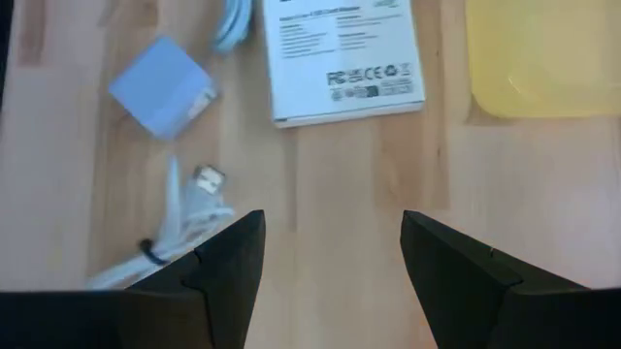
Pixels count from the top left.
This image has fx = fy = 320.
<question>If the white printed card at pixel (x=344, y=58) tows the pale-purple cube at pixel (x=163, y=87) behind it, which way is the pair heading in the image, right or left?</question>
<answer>Right</answer>
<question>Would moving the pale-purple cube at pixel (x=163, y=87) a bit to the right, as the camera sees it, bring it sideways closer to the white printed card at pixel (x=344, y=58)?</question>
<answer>Yes</answer>
